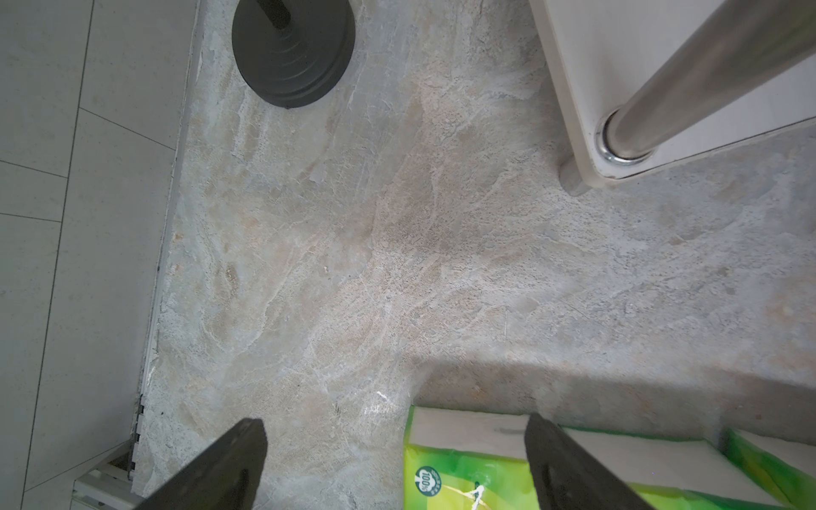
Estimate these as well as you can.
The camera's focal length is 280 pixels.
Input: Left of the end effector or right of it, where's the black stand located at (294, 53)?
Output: left
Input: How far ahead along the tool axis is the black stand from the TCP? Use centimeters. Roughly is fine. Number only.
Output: 22
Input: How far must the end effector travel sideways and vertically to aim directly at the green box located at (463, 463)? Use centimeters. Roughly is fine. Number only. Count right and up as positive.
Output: 4, -8
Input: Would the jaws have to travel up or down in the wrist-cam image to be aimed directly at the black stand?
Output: up
